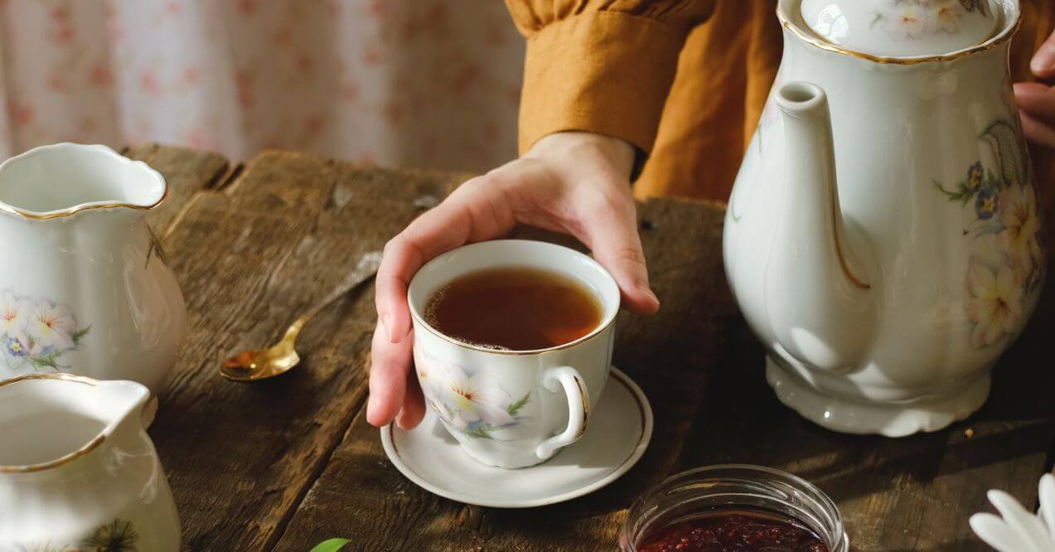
**Question:** Looking at the white teacup at (513, 381), how wide is it? Round it. Reply in plain English.
**Answer:** Roughly 8 cm.

**Question:** Judging by the image, how wide do you think the teapot spout at (815, 247) is? Round it. Reply in plain English.
**Answer:** I'd say 4 cm.

**Question:** If you measured the white saucer with a tape, what would you get along its longest side? Round it. Reply in plain English.
**Answer:** About 11 cm.

**Question:** I'd like the real length of the teapot spout at (815, 247), please. Round it. Reply in plain English.
**Answer:** It's about 11 cm long.

**Question:** From the camera's point of view, which is nearer: the gold spoon or the teapot spout at (815, 247)? Reply in plain English.
**Answer:** The teapot spout is the nearer one.

**Question:** What is the distance between the camera and the white teacup at (513, 381)? Round it. Reply in plain English.
**Answer:** Depth: 66 cm.

